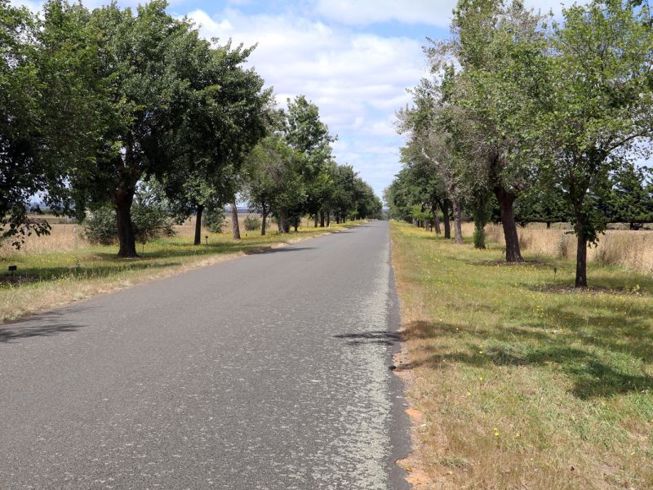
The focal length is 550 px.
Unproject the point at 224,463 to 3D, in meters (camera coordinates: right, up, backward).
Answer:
(-0.73, -1.55, -3.90)

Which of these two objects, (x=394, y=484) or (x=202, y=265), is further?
(x=202, y=265)

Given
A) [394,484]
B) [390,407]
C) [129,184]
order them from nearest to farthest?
[394,484]
[390,407]
[129,184]

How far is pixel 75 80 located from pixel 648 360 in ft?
53.8

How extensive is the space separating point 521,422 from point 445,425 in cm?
68

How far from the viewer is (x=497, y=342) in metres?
7.83

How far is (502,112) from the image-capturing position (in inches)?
548

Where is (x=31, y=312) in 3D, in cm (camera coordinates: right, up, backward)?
(-552, -126, -1027)

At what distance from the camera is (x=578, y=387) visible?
19.0 feet

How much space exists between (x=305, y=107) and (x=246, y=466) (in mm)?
69464

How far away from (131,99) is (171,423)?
2072cm

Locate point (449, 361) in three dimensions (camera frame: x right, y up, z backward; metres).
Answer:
(1.50, -1.42, -6.72)

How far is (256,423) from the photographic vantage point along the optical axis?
4664mm

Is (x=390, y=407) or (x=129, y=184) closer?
(x=390, y=407)

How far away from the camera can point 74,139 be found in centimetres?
1691

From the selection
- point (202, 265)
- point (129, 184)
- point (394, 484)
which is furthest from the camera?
point (129, 184)

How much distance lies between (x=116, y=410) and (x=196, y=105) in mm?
21139

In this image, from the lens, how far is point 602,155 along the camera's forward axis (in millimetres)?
13375

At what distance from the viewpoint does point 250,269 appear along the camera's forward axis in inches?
737

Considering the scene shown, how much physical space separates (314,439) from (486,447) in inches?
51.8

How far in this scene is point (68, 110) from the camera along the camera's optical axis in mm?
16594

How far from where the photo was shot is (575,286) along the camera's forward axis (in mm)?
14727

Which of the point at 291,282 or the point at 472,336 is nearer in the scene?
the point at 472,336
